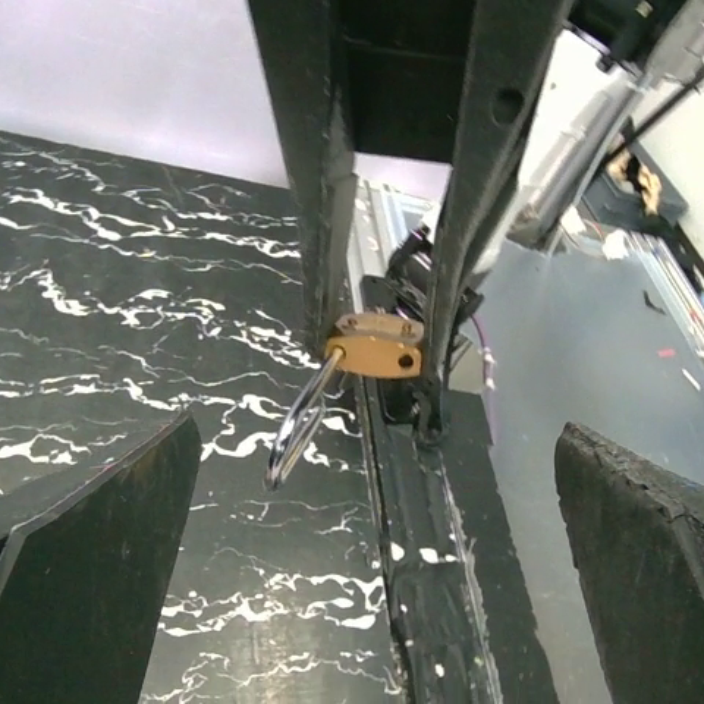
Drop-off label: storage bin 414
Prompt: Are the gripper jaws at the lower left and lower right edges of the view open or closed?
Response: They are open, with a wide gap between them.

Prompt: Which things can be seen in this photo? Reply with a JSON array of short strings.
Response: ["brass-coloured padlock", "black gripper fingers", "black marble-patterned surface", "grey surface", "purple cable"]

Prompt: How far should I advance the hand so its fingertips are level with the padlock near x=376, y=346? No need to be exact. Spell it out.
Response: Forty-four millimetres.

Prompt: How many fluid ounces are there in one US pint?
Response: There are 16 US fluid ounces in one US pint.

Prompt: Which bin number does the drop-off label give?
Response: Bin 414

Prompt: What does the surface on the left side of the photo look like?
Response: It is a black, marble-patterned surface with white veins.

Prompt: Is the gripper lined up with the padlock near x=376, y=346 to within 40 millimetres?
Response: Yes.

